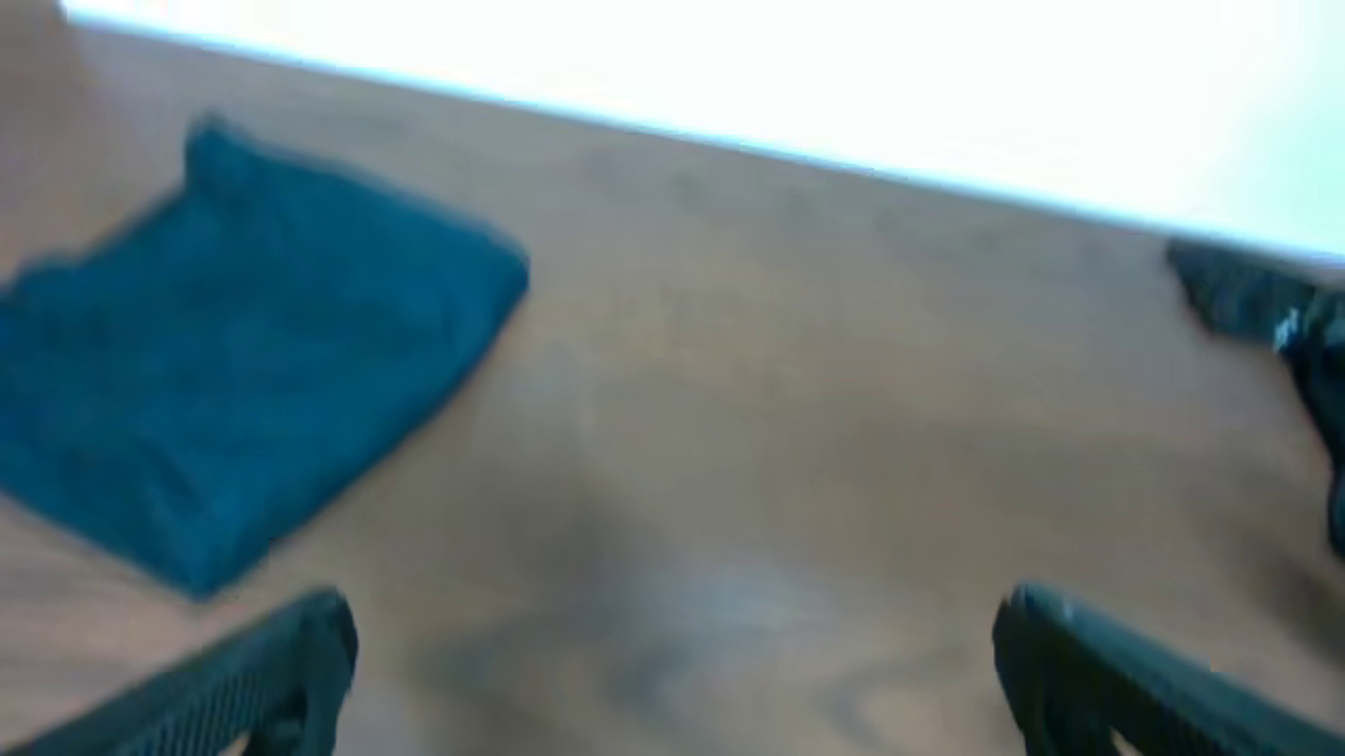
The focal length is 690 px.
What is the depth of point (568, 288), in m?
0.53
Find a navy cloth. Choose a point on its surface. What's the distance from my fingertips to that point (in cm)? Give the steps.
Where the fingertips would meet: pixel (671, 620), depth ≈ 9.5 cm
Navy cloth: pixel (232, 355), depth ≈ 40.0 cm
Ahead = object depth − fingertip depth = 40.0 − 9.5 = 30.5 cm
Right of the fingertips ≈ -26.3 cm
Down from the fingertips ≈ -4.8 cm
Distance = √(ahead² + right² + down²) = √(30.5² + (-26.3)² + (-4.8)²) = 40.6 cm
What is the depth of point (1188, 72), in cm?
65.5
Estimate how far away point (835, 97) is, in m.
0.69
